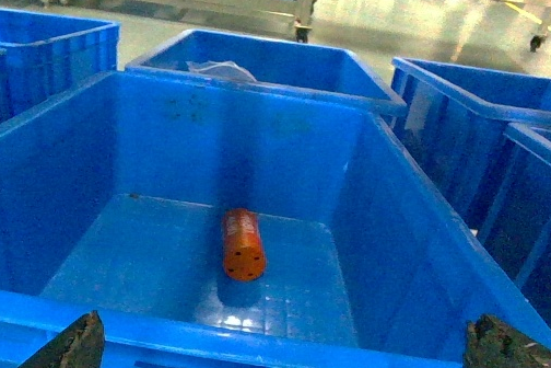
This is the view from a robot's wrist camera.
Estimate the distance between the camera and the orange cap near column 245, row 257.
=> It's about 455 mm away.
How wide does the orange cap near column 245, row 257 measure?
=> Roughly 40 mm.
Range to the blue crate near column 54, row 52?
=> 681 mm, roughly.
